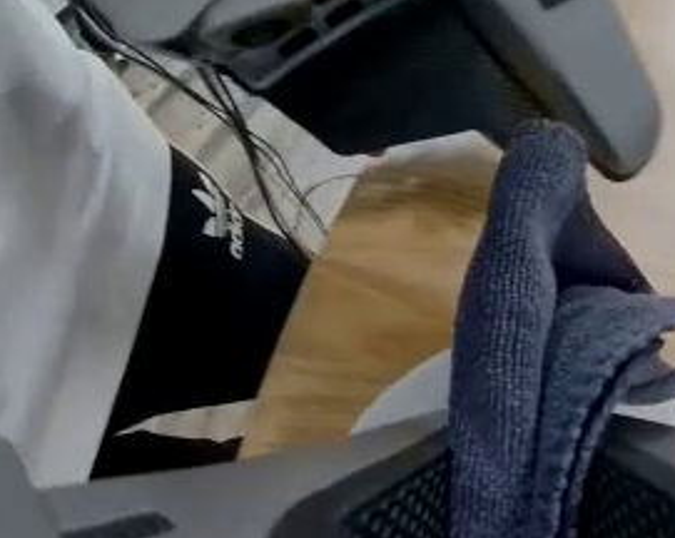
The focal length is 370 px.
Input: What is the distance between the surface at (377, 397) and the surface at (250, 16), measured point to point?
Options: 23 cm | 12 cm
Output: 12 cm
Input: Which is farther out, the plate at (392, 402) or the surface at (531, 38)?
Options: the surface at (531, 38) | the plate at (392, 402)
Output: the plate at (392, 402)
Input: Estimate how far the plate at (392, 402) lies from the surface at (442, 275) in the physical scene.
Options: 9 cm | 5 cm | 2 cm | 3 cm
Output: 5 cm
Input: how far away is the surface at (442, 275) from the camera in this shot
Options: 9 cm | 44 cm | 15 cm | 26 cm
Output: 15 cm
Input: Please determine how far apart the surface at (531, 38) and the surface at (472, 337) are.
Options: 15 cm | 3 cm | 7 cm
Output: 7 cm
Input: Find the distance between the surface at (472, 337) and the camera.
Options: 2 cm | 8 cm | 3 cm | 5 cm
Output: 8 cm
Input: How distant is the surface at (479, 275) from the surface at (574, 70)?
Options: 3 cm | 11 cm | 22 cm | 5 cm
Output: 5 cm
